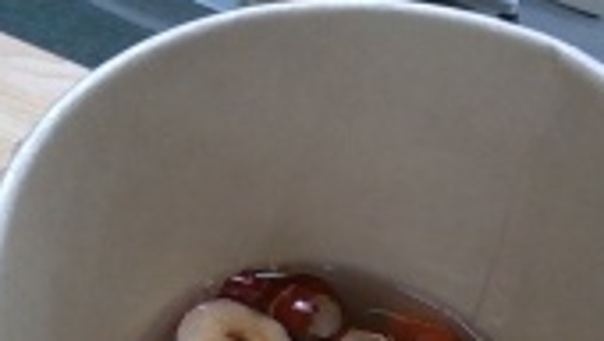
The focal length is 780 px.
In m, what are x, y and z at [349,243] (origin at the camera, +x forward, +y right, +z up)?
(0.125, 0.008, -0.012)

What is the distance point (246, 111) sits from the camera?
0.332 feet

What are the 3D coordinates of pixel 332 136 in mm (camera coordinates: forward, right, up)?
(109, 4, 5)

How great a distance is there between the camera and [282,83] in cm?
10.0

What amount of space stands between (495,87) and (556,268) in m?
0.024

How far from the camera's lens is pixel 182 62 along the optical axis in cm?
9.2

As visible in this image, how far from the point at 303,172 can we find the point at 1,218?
0.050 metres

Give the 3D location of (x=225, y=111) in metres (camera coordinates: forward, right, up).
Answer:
(0.099, -0.010, 0.007)

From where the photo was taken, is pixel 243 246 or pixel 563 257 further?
pixel 243 246

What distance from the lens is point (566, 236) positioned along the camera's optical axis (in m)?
0.096

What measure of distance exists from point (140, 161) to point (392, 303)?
53mm

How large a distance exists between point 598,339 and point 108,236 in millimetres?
59

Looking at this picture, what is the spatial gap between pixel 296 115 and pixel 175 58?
0.067ft

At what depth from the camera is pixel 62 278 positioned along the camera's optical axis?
8.3cm

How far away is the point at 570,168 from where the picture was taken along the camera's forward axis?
0.094 meters

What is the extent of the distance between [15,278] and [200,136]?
1.28 inches

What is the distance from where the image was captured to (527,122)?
9.7 cm

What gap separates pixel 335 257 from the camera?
127 mm

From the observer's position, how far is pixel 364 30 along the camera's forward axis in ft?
0.320
